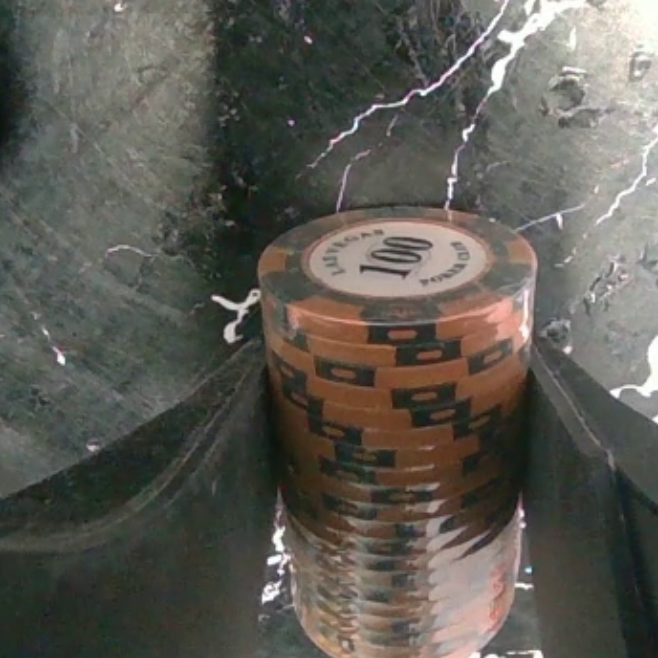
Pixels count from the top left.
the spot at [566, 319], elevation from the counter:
0 mm
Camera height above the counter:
128 mm
